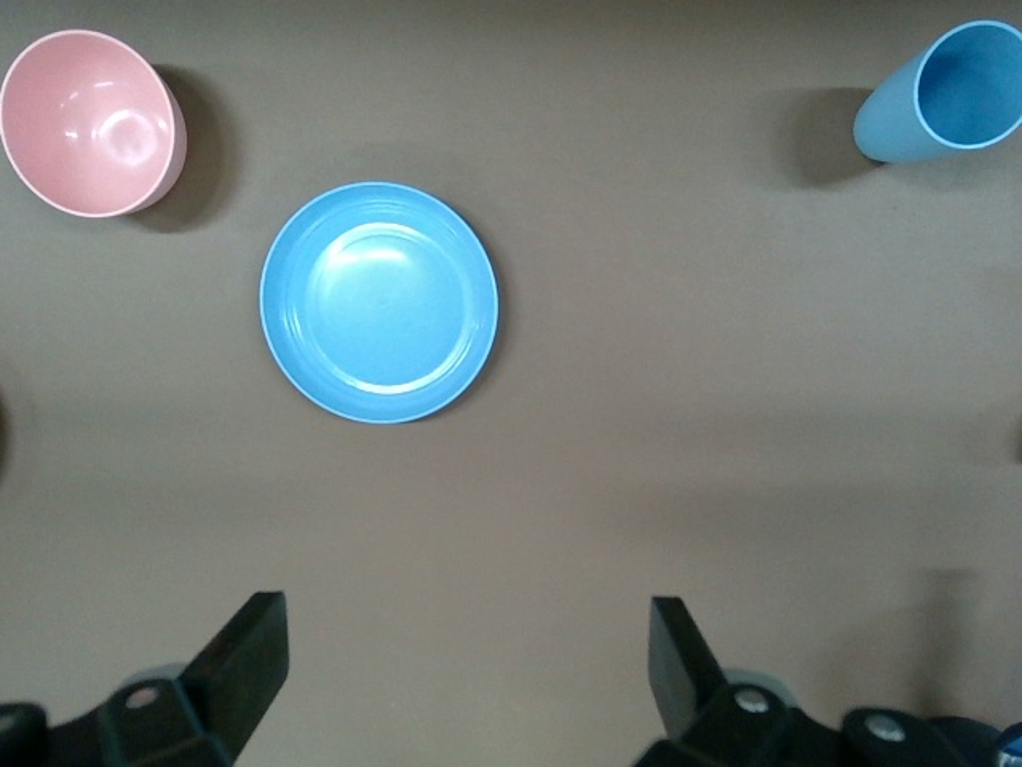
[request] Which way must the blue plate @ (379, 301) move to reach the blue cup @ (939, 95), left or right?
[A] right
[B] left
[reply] [A]
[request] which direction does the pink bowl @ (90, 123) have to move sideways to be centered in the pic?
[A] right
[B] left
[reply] [A]
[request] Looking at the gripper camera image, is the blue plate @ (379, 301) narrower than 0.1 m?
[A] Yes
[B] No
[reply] [B]
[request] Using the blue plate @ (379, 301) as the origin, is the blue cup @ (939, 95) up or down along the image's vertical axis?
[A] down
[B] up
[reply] [B]
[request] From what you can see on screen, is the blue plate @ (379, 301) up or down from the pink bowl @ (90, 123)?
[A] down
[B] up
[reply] [A]
